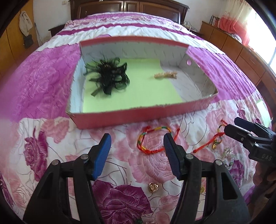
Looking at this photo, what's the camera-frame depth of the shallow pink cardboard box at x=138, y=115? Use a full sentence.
From the viewpoint of this photo, the shallow pink cardboard box at x=138, y=115 is 0.148 m away.
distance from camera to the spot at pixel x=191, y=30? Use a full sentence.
The spot at pixel x=191, y=30 lies at roughly 1.243 m from the camera.
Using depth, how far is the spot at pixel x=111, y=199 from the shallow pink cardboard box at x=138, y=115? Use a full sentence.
The segment joining the spot at pixel x=111, y=199 and the shallow pink cardboard box at x=138, y=115 has a length of 0.123 m.
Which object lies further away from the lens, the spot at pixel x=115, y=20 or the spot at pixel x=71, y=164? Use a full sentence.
Given the spot at pixel x=115, y=20 and the spot at pixel x=71, y=164, the farther one from the lens is the spot at pixel x=115, y=20.
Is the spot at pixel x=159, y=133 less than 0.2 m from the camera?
Yep.
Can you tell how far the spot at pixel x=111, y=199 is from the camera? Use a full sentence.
As far as I can tell, the spot at pixel x=111, y=199 is 0.097 m from the camera.
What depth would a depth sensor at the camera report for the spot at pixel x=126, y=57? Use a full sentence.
Looking through the camera, the spot at pixel x=126, y=57 is about 0.238 m away.
